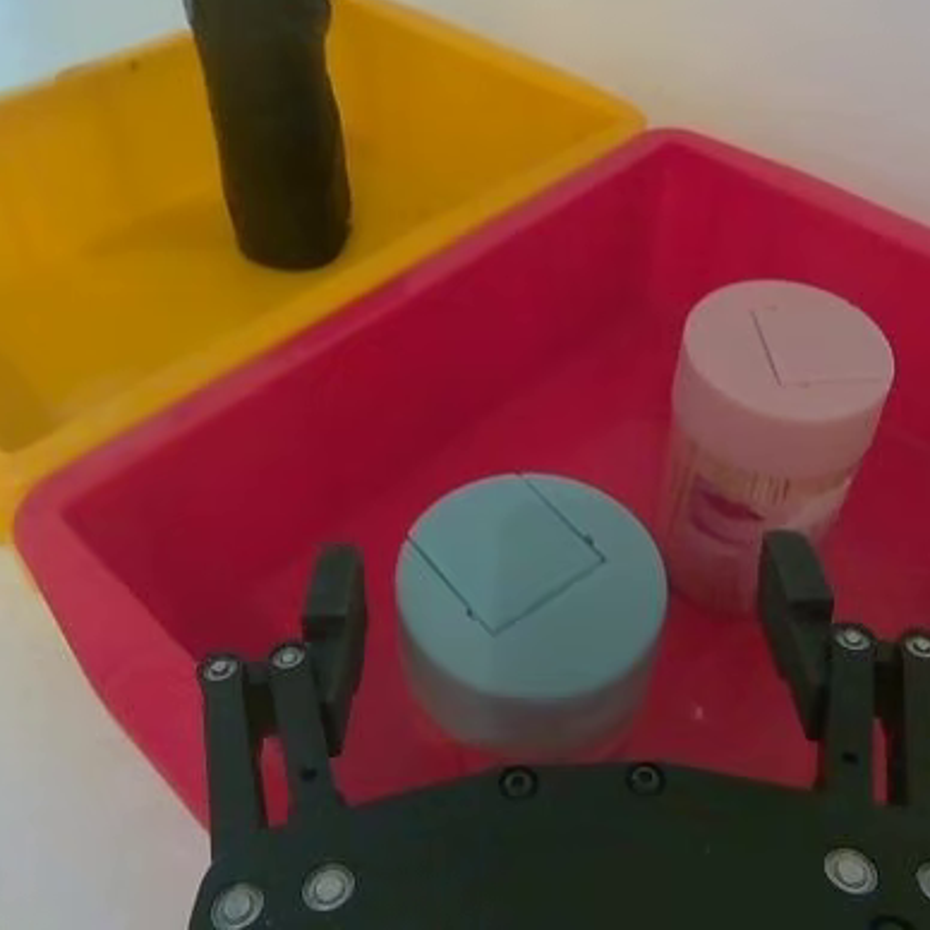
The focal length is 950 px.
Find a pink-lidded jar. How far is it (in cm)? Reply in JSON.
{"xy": [782, 413], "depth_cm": 20.3}
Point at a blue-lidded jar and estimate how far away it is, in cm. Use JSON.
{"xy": [530, 598], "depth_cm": 16.4}
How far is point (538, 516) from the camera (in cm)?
17.8
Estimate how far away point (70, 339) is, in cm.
34.2
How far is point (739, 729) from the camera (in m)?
0.233
